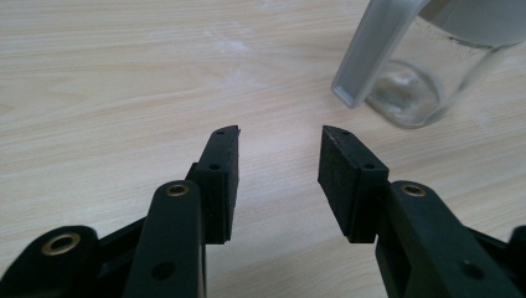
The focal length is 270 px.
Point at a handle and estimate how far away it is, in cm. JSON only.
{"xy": [390, 15], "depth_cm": 12.3}
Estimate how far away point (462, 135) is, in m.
0.191
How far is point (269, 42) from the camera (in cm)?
23.0
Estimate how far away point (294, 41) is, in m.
0.235
